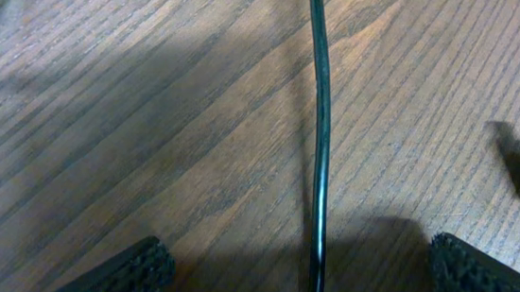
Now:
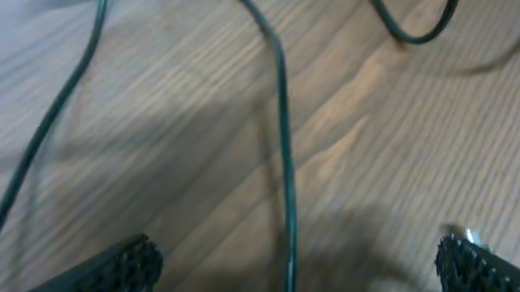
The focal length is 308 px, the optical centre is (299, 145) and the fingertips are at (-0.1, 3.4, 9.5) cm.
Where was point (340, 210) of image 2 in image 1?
[370, 100]
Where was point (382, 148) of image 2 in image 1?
[419, 36]
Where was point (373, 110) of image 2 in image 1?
out of view
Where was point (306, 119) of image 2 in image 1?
[329, 0]
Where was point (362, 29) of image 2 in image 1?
out of view
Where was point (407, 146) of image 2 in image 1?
[449, 36]
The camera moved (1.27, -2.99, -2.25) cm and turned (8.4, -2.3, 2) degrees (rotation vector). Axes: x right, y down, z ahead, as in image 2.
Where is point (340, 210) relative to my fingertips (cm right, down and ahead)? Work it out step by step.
Match in image 1: (370, 100)
Lens distortion: small
With the camera's turn undone = (370, 100) rotated by (-8.4, 2.3, -2) degrees = (381, 143)
Shift in y = 143 - 210 = -67 px
Pixels from centre = 143 - 145 = -2 px
Depth = (focal length * move down - pixels from centre * move ahead) / shift = (308 * (-2.99) - (-2) * (-2.25)) / (-67) = (-920.92 - 4.5) / (-67) = -925.42 / (-67) = 13.8 cm
Right of the camera = (x - centre x) * depth / focal length = (340 - 299) * 13.8 / 308 = 1.8 cm
Down from the camera = (y - centre y) * depth / focal length = (210 - 145) * 13.8 / 308 = 2.9 cm
From the fingertips = (right, down, depth) - fingertips = (1.8, 2.9, 13.8) - (-0.1, 3.4, 9.5) = (1.9, -0.5, 4.3) cm
Between the fingers? no
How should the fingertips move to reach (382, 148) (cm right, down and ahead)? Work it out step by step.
Match in image 1: (419, 36)
Lens distortion: small
With the camera's turn undone = (419, 36) rotated by (-8.4, 2.3, -2) degrees = (425, 79)
Shift in y = 79 - 148 = -69 px
Pixels from centre = 79 - 145 = -66 px
Depth = (focal length * move down - pixels from centre * move ahead) / shift = (308 * (-2.99) - (-66) * (-2.25)) / (-69) = (-920.92 - 148.5) / (-69) = -1069.42 / (-69) = 15.5 cm
Right of the camera = (x - centre x) * depth / focal length = (382 - 299) * 15.5 / 308 = 4.2 cm
Down from the camera = (y - centre y) * depth / focal length = (148 - 145) * 15.5 / 308 = 0.2 cm
From the fingertips = (right, down, depth) - fingertips = (4.2, 0.2, 15.5) - (-0.1, 3.4, 9.5) = (4.3, -3.2, 6.0) cm
Between the fingers? no
